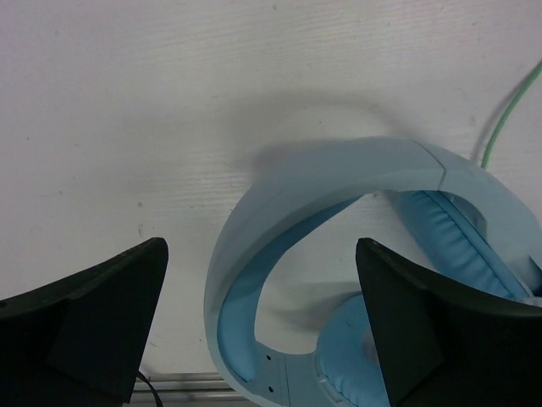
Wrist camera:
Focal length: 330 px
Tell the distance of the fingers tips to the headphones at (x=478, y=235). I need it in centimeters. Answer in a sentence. Measured from the fingertips, the headphones at (x=478, y=235) is 10.4 cm away.
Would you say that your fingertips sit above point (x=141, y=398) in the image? Yes.
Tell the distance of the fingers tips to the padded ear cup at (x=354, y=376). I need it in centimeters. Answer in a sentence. Measured from the fingertips, the padded ear cup at (x=354, y=376) is 11.9 cm away.
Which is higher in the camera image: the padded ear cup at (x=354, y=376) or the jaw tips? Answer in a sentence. The jaw tips are higher in the camera image.
